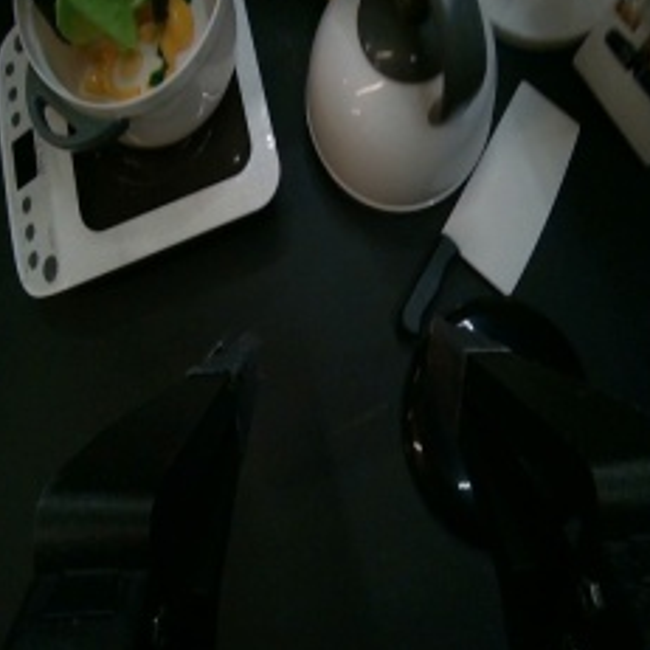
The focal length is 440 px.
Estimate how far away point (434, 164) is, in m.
0.264
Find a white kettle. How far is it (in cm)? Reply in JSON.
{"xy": [398, 91], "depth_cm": 24.5}
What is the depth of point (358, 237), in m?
0.295
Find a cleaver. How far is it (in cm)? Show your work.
Location: (496, 204)
Edges: (459, 202), (537, 241)
Span in the image = √((537 − 459)² + (241 − 202)²) = 87 px
Physical span ≈ 5.3 cm
Distance = focal length × physical span / span in the image = 440 × 5.3 / 87 = 26.8 cm
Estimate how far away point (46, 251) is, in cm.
27.5
